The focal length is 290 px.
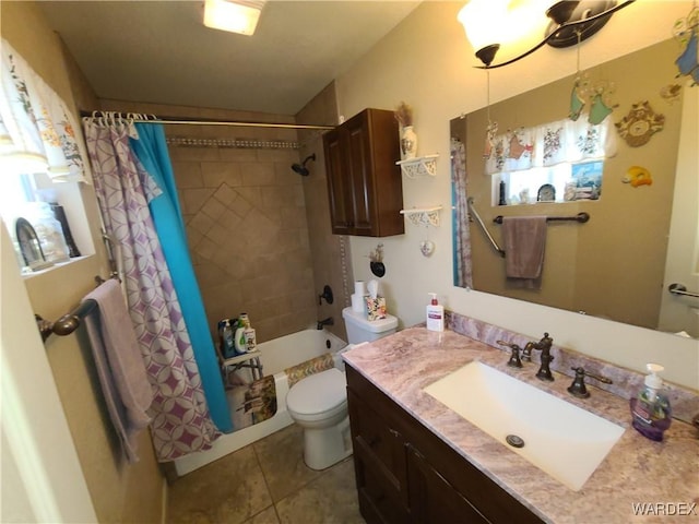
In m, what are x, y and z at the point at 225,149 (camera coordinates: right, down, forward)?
(-1.05, -0.95, 2.42)

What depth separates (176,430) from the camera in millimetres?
1607

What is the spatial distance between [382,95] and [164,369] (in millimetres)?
1924

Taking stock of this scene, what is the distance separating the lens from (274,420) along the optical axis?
2.07m

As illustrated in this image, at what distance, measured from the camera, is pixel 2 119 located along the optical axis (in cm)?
57

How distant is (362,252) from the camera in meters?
2.04

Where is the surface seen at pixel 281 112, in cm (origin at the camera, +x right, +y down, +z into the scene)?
(-62, -135, 260)

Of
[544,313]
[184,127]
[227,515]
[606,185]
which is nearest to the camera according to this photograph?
[606,185]

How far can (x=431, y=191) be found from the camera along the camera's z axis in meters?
1.44

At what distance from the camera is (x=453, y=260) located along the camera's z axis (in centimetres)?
139

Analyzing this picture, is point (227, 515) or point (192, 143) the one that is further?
point (192, 143)

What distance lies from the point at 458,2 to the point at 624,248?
1.13 m

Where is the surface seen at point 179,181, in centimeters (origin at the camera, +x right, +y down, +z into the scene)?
(-136, -64, 230)

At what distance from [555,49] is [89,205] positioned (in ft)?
6.10

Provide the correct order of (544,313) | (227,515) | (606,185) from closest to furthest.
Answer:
(606,185)
(544,313)
(227,515)

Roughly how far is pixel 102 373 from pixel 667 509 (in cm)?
142

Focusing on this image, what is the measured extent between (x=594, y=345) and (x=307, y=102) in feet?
8.01

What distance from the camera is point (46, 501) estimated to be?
0.40 meters

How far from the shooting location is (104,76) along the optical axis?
175cm

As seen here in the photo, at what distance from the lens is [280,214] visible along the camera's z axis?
2721mm

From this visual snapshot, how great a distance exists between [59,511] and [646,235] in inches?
54.9

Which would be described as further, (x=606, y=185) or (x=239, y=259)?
(x=239, y=259)

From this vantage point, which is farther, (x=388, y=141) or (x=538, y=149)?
(x=388, y=141)
